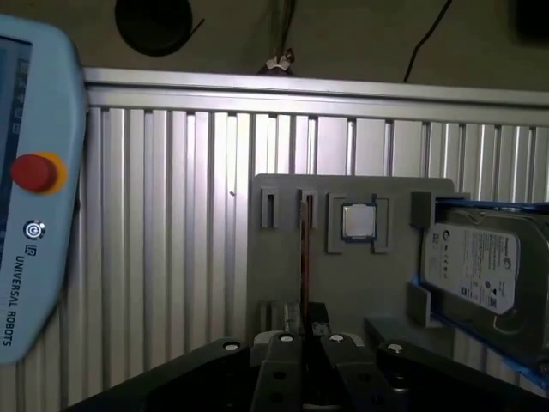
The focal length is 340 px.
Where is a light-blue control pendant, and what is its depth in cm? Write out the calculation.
Position in the image: (35, 188)
Edges: (43, 24), (43, 325)
Size in pixels = 325 − 24 = 301 px
Physical size ≈ 25.8 cm
Depth = focal length × physical size ÷ size in pixels = 340 × 25.8 ÷ 301 = 29.1 cm
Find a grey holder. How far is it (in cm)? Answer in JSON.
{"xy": [283, 275], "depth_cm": 33.4}
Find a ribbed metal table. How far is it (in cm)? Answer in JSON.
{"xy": [171, 215], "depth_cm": 32.8}
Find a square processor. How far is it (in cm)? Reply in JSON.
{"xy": [358, 221], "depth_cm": 32.6}
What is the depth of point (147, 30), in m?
1.073
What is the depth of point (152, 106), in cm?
32.1
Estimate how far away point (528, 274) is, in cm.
21.6
